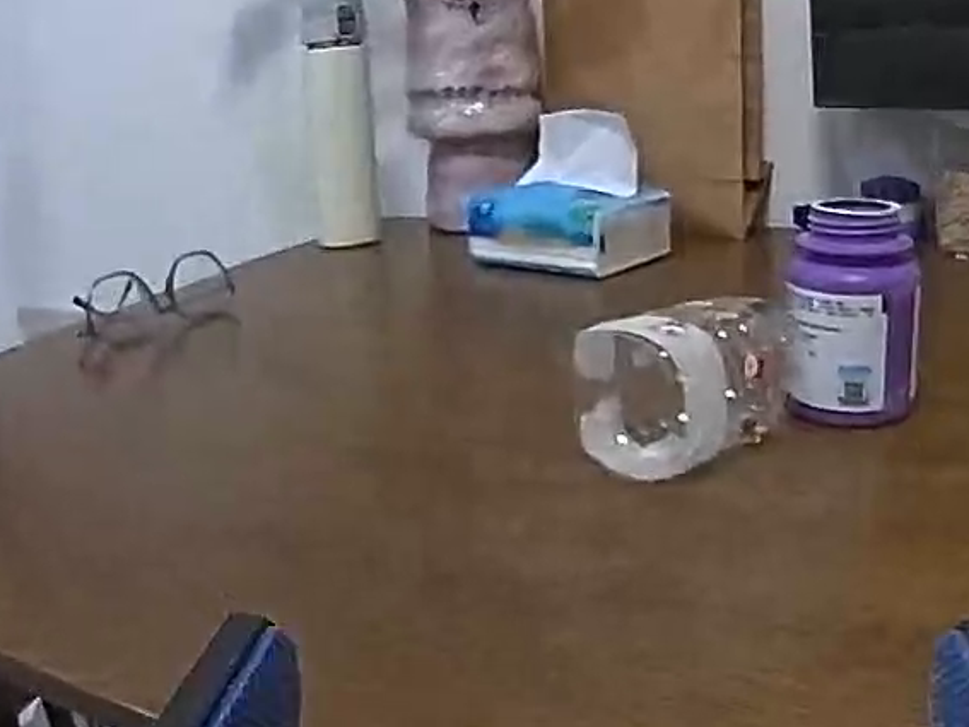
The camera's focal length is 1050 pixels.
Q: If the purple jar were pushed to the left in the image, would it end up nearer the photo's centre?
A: yes
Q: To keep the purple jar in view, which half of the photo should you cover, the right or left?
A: left
